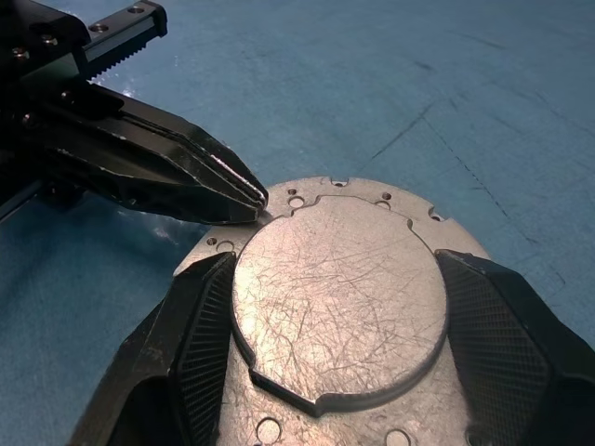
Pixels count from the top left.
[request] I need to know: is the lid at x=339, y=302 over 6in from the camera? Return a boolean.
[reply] false
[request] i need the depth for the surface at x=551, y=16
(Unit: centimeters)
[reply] About 29.0cm from the camera.
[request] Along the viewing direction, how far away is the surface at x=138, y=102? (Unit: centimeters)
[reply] Somewhere near 12.2cm.
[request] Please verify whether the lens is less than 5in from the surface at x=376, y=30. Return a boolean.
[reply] false
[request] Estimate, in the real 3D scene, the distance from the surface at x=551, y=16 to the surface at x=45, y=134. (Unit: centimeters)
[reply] Roughly 36.1cm.
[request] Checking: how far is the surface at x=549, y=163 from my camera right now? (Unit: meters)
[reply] The depth is 0.188m.
